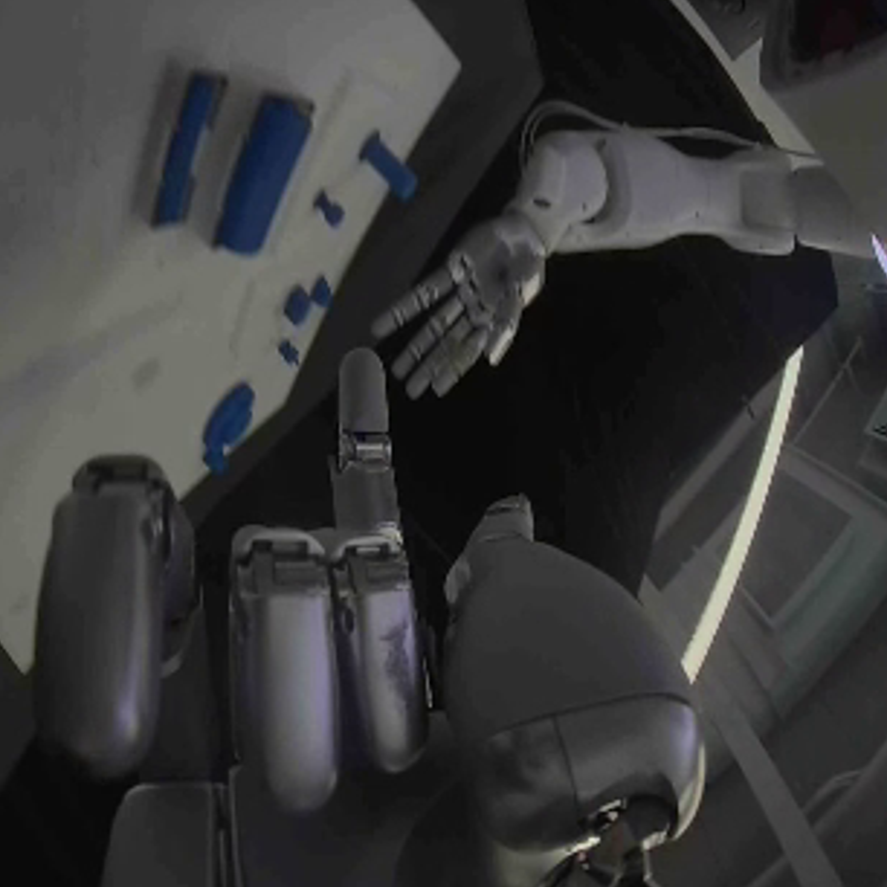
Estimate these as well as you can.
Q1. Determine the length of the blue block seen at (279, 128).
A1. Probably 6.7 centimetres.

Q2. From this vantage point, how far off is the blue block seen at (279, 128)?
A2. That's 14.0 centimetres.

